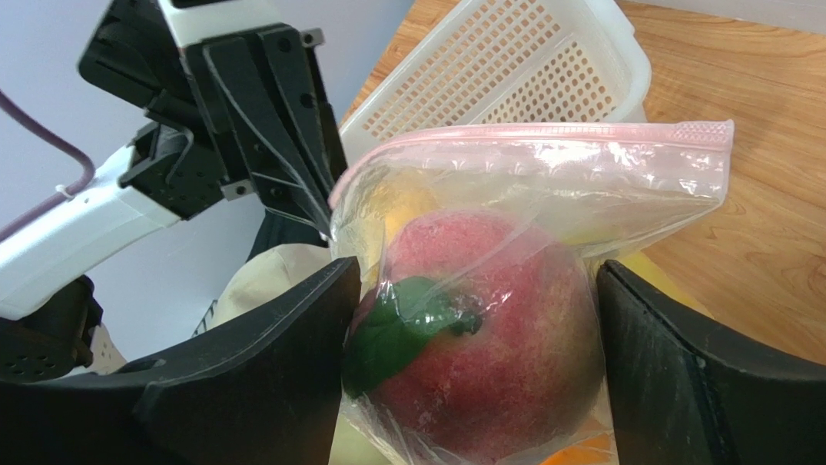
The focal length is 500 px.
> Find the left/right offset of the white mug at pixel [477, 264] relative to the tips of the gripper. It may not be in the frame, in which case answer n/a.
n/a
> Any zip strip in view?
Yep
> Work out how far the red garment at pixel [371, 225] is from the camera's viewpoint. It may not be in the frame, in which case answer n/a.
n/a
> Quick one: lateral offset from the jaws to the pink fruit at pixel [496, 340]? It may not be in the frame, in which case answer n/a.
Right 0.6 centimetres
